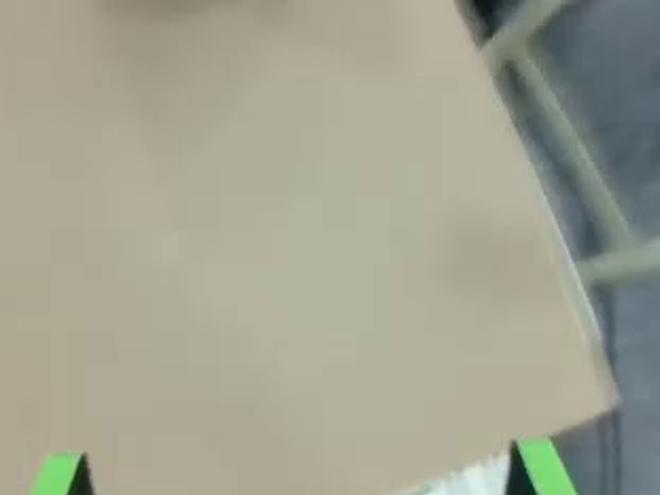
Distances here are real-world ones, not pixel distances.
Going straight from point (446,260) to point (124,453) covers 0.230 metres.
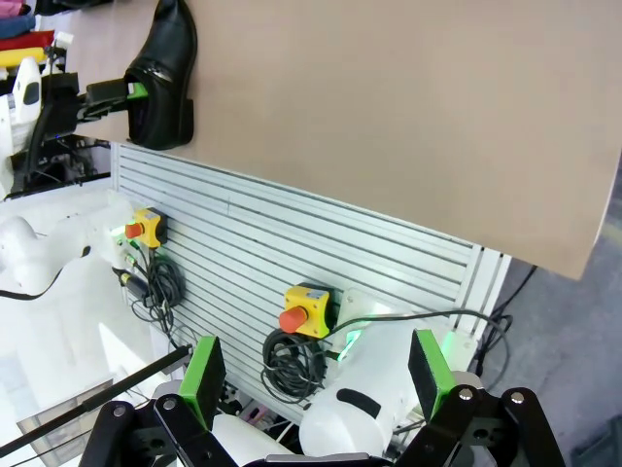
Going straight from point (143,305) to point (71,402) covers 1.794 metres.
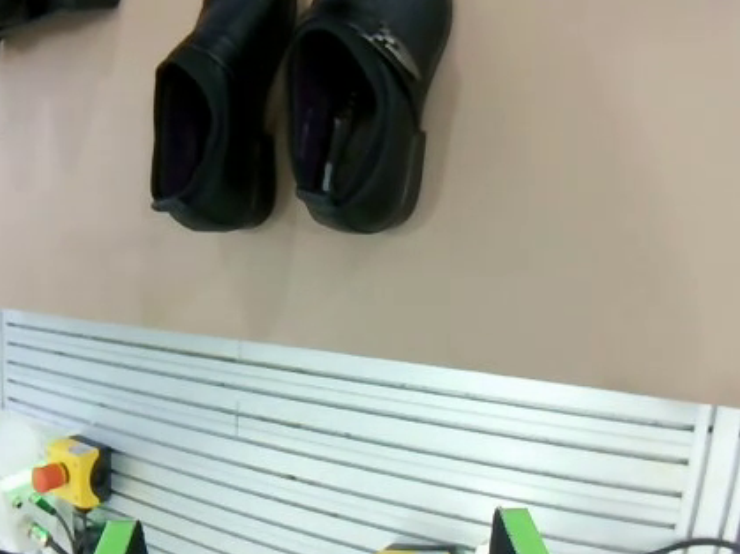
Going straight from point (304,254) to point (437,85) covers 0.165 metres.
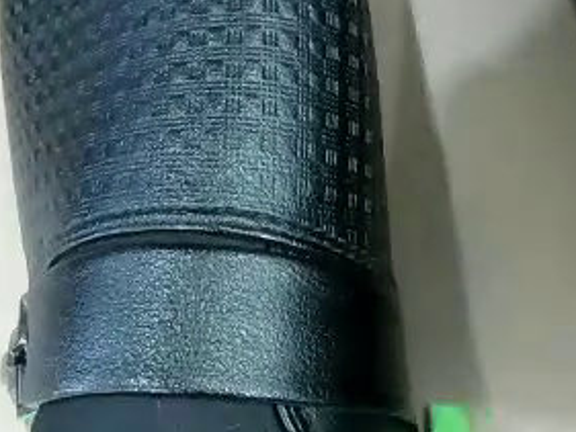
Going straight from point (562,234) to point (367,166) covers 0.073 metres.
